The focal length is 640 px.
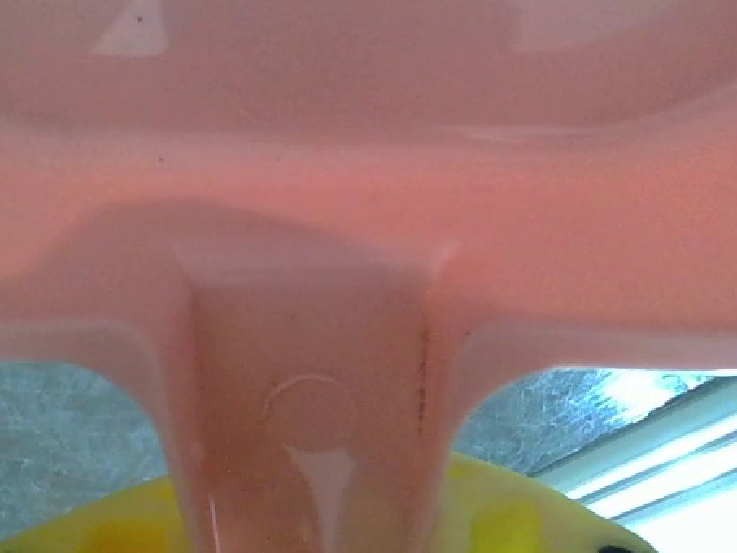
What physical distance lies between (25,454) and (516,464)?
16.5 centimetres

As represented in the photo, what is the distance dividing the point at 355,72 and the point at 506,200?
2.3 cm

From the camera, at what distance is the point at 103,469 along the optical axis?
207mm

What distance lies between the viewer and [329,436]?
0.065 m

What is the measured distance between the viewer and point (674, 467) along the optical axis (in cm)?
25.5

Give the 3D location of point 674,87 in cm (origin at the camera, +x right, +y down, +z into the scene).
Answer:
(3.4, -2.1, 7.4)

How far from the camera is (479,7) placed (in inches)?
2.78

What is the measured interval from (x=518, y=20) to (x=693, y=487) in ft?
0.832

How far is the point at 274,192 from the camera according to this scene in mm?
66

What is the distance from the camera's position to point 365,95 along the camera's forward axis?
73 mm

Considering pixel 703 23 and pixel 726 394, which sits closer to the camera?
pixel 703 23

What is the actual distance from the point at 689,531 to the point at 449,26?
0.988ft

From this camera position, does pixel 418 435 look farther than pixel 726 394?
No

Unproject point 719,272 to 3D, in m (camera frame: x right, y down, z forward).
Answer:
(0.030, 0.000, 0.059)

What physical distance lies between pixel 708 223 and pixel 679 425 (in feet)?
0.614

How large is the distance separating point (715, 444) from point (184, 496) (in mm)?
234

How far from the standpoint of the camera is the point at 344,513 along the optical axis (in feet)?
0.230

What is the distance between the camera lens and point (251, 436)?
6.4 cm

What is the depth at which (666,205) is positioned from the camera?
66 millimetres

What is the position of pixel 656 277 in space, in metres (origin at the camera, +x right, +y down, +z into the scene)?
(0.025, 0.000, 0.058)
